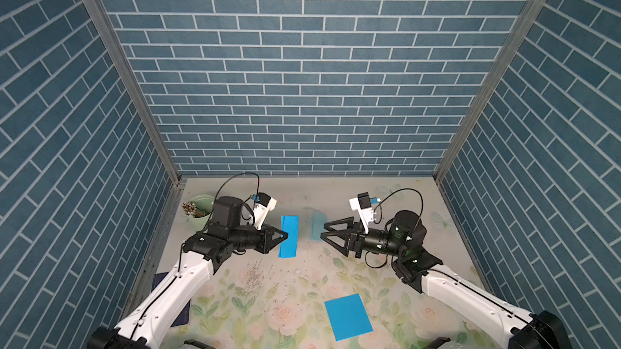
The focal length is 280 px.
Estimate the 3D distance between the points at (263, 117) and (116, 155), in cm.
50.1
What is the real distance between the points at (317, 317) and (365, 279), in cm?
20.9
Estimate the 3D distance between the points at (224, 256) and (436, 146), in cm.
98.2
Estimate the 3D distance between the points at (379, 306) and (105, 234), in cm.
85.6
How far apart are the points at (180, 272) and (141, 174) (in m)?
0.654
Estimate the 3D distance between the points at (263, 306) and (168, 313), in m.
0.459
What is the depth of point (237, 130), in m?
1.086
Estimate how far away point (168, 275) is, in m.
0.498
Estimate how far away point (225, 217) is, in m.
0.595
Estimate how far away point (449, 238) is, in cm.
105.3
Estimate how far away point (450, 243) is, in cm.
104.0
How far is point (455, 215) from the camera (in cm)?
116.0
